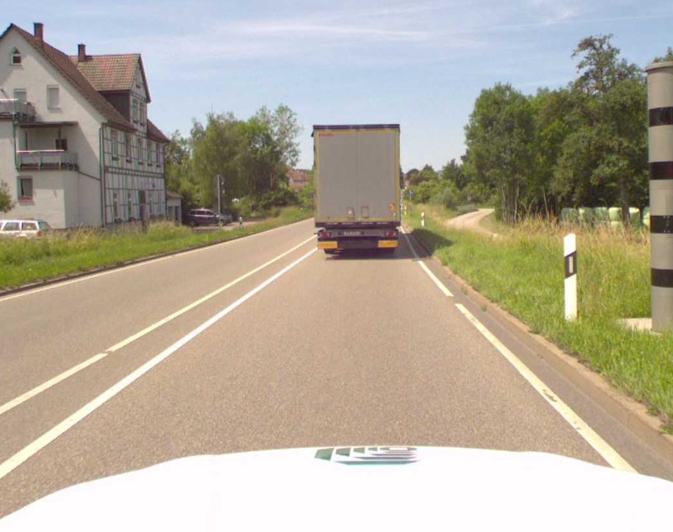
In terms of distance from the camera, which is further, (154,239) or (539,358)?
(154,239)

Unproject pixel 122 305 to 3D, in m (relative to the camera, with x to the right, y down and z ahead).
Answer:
(-3.49, 0.61, 10.51)

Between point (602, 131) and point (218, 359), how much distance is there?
41801 mm

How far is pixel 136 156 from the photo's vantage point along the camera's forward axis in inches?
1957

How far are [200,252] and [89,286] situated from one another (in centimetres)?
966

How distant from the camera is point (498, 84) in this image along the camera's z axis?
186ft

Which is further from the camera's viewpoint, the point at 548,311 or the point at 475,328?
the point at 475,328

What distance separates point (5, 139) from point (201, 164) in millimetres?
32975

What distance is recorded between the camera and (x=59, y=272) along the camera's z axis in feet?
47.7

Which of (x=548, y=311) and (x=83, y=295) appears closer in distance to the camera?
(x=548, y=311)

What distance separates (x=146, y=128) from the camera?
52.4 metres

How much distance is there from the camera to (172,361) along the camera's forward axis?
656cm

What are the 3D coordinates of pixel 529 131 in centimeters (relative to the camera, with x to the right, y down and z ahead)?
(1716, -1187, 5463)

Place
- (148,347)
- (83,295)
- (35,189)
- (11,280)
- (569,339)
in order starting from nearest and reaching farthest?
(569,339) → (148,347) → (83,295) → (11,280) → (35,189)

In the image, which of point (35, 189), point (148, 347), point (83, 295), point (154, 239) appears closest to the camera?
point (148, 347)

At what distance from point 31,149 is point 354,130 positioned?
104ft

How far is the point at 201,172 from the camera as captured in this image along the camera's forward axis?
2831 inches

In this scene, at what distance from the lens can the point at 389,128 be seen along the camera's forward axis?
1777cm

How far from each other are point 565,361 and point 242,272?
35.1 ft

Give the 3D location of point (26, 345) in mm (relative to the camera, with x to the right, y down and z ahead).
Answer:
(-3587, 884, 7531)

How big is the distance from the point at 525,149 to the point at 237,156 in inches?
1336

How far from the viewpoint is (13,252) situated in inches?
633

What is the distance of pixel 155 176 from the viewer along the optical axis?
55.2 m
